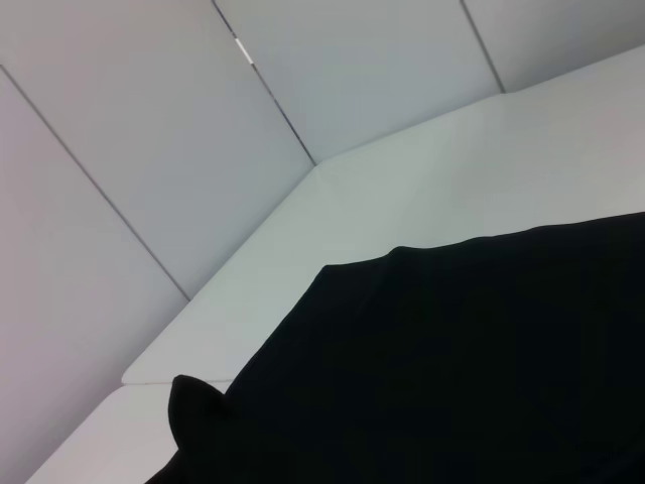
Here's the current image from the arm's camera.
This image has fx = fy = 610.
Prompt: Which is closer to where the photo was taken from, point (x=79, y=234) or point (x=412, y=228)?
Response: Going with point (x=412, y=228).

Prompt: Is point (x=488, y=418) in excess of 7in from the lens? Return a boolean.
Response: true

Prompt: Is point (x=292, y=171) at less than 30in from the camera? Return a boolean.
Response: false

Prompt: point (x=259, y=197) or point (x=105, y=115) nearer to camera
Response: Point (x=105, y=115), I think.

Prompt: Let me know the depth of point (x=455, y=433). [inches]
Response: Looks like 16.3in.

